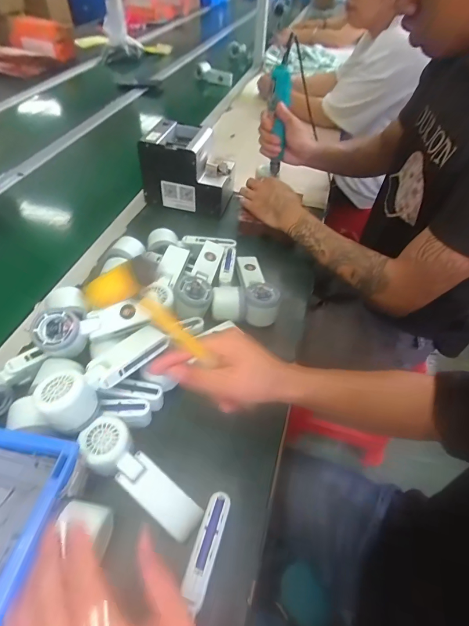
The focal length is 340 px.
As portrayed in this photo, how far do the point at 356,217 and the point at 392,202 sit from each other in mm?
835

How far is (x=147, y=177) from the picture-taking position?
2.402 ft

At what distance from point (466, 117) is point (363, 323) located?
40.7cm

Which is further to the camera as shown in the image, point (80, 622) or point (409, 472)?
point (409, 472)

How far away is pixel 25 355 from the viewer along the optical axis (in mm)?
461

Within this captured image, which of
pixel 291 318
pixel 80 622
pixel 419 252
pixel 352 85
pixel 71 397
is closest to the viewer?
pixel 80 622

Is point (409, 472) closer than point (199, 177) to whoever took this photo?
Yes

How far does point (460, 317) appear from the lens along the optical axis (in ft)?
2.346

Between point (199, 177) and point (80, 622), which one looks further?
point (199, 177)

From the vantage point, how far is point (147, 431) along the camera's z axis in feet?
1.495

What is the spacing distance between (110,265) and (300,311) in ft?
1.135

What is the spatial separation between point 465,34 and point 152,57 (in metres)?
1.713

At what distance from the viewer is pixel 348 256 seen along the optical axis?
57.8 centimetres

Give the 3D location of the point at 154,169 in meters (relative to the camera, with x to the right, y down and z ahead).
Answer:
(-0.170, -0.302, 0.715)

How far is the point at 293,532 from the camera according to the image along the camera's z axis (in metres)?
0.568

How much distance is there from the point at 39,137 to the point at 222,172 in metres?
1.474

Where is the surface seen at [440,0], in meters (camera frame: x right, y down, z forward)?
(0.246, -0.373, 0.404)

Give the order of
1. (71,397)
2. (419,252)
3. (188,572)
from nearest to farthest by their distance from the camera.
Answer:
(188,572) → (71,397) → (419,252)

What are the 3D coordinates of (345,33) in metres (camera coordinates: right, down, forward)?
(0.694, -1.745, 2.113)

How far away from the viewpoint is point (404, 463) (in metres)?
0.598

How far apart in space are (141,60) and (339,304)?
1.642 meters

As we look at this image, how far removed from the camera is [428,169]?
0.540 metres

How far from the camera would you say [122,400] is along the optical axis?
17.14 inches
